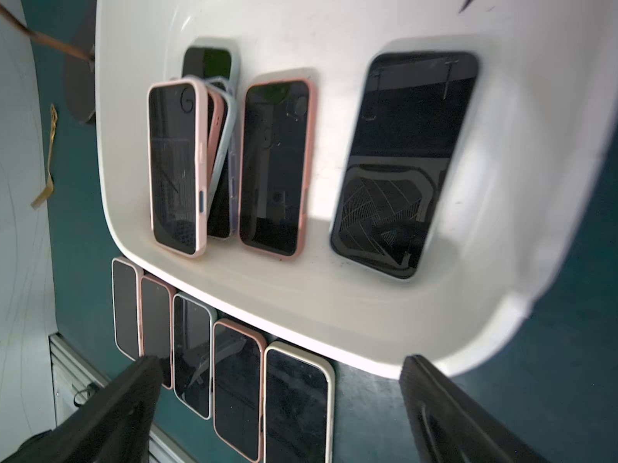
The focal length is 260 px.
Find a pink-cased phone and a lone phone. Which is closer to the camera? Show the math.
Pink-cased phone: at (275, 166), depth ~ 24.6 cm
Lone phone: at (405, 164), depth ~ 19.3 cm
Depths: 19.3 < 24.6
Closer: lone phone
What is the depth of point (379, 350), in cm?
15.0
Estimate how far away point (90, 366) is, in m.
0.54
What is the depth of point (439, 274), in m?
0.19
